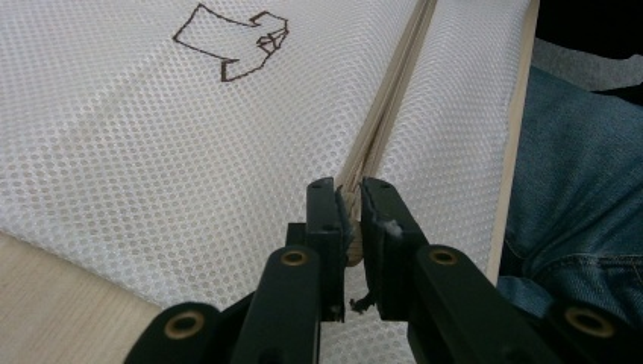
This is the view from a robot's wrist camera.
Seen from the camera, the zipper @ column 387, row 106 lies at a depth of 7.1 in.
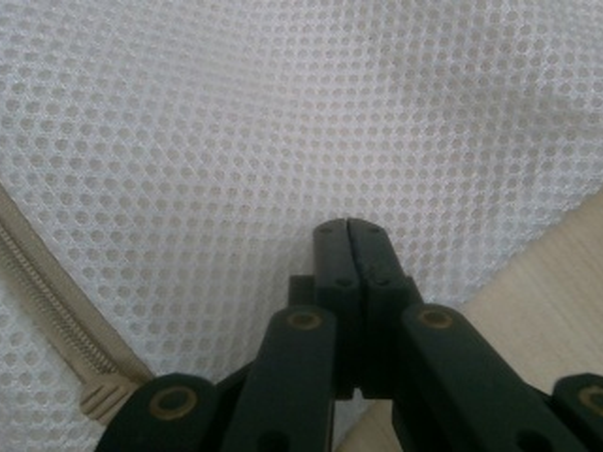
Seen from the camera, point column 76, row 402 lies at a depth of 3.8 in.
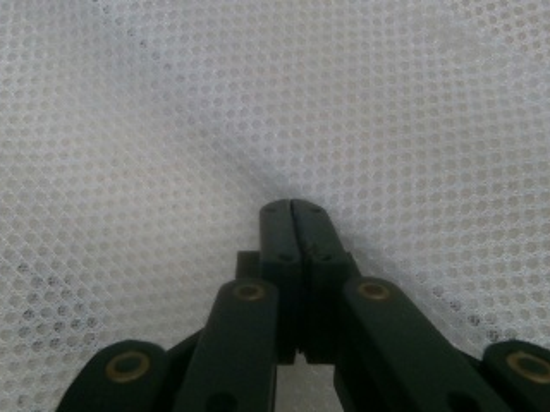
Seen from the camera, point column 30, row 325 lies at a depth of 4.1 in.
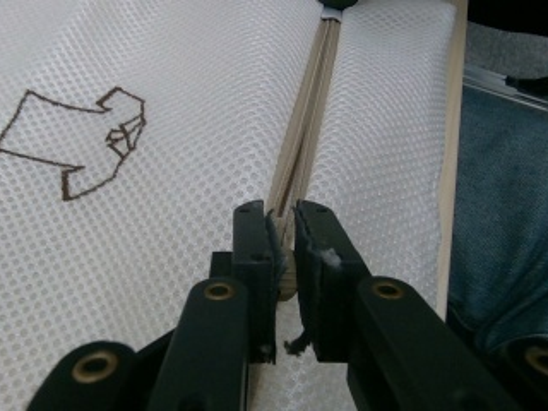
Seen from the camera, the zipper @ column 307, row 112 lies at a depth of 7.3 in.
